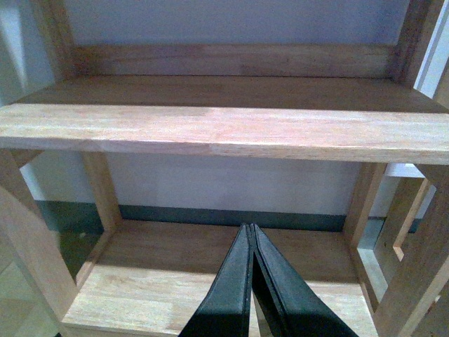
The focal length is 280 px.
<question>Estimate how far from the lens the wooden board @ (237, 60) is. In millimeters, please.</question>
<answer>507 millimeters.</answer>
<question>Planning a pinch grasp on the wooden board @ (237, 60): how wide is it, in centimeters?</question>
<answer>5.3 centimeters.</answer>
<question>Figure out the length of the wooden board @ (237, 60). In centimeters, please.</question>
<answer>57.9 centimeters.</answer>
